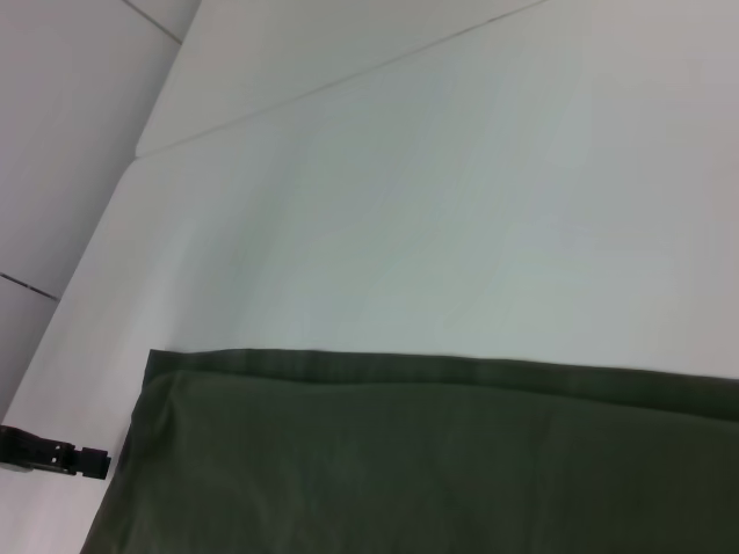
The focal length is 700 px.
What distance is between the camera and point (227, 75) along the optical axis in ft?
2.731

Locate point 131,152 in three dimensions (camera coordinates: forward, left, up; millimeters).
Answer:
(1014, 339, 178)

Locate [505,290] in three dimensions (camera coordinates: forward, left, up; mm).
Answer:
(373, -72, -7)

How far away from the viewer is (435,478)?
320 mm

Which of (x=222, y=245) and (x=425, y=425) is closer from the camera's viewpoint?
(x=425, y=425)

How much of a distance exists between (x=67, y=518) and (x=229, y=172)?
346 millimetres

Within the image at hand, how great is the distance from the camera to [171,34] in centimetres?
105.1

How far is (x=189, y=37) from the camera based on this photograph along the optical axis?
1017mm

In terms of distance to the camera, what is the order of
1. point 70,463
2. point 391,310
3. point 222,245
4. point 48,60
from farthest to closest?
point 48,60, point 222,245, point 70,463, point 391,310

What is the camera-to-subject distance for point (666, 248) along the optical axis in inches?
12.44

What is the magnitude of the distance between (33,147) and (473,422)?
0.811 metres

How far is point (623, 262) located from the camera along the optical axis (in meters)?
0.329

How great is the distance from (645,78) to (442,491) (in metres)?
0.237

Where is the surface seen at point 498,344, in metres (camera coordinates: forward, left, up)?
(0.358, -0.066, -0.035)

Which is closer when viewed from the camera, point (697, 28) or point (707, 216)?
point (707, 216)

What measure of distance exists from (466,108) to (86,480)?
446 mm

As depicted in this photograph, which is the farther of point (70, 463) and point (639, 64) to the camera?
point (70, 463)

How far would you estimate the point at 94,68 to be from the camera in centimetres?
97.7

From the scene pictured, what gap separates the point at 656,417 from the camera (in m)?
0.274

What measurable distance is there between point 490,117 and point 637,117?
107mm

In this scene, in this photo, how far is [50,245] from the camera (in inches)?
37.24

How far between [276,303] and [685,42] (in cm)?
31.7

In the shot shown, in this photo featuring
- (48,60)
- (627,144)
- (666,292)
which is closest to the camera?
(666,292)
